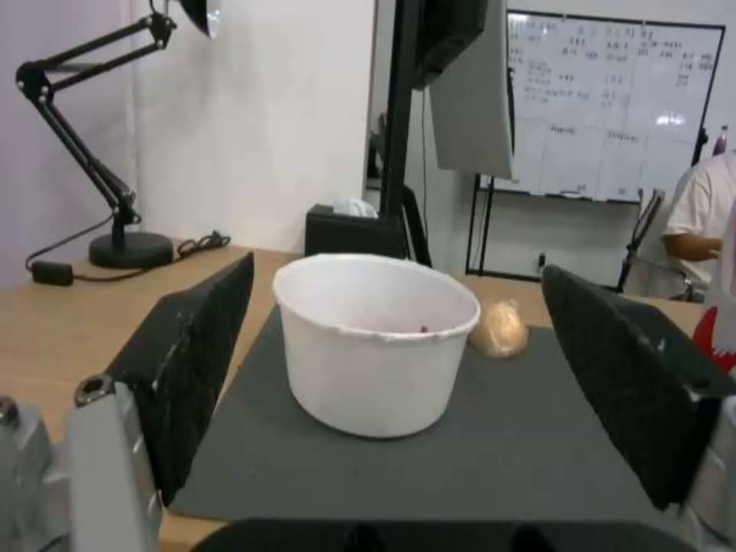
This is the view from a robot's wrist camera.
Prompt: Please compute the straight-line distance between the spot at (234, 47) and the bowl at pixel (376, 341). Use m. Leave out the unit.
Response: 0.717

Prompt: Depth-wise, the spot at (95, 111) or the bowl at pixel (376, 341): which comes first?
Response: bowl at pixel (376, 341)

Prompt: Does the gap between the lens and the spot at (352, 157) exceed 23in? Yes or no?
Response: yes

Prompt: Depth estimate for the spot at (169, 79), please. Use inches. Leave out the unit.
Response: 32.5

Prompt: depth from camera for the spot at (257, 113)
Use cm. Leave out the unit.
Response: 83.9

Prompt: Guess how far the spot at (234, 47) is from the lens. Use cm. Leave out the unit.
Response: 81.3

